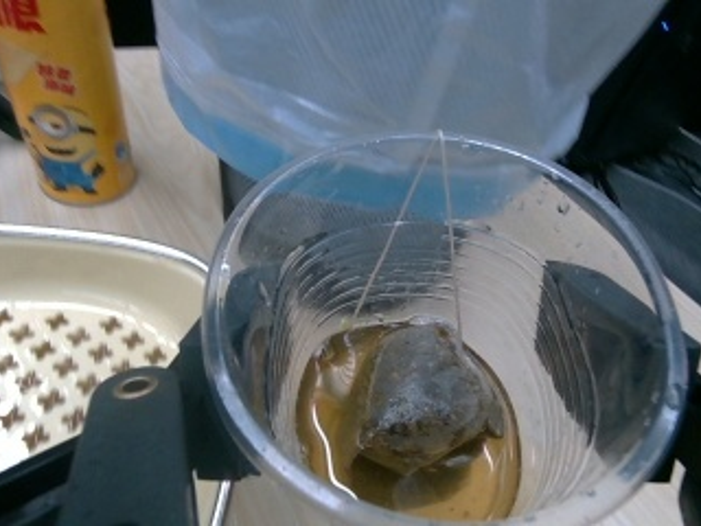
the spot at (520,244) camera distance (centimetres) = 13.8
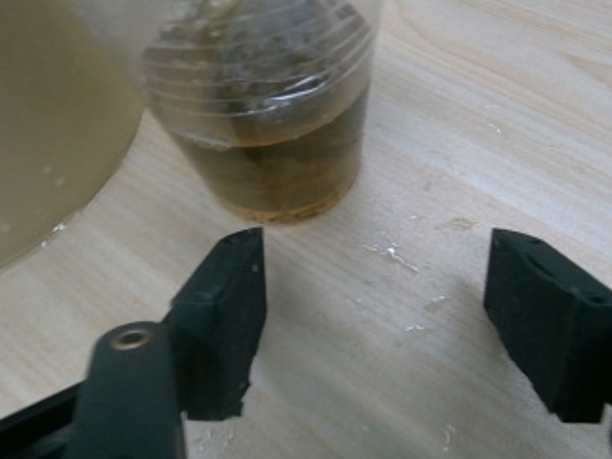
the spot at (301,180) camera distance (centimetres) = 10.5
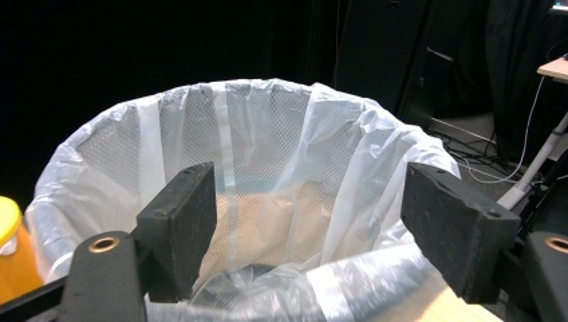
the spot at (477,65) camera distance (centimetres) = 182.2
